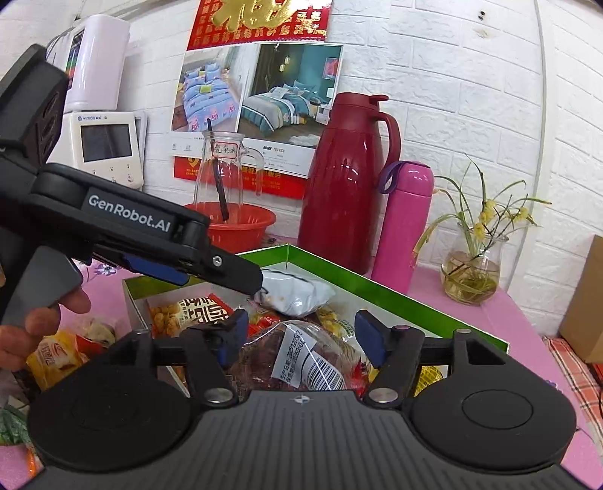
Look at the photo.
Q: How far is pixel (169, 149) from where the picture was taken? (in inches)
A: Roughly 24.0 in.
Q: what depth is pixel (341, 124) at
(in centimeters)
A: Roughly 41.3 cm.
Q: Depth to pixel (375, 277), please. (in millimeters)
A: Roughly 413 mm.
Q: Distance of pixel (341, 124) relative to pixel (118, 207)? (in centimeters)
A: Roughly 39.5 cm.
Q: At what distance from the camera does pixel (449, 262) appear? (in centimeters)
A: Roughly 42.0 cm.
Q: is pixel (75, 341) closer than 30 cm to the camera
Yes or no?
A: Yes.
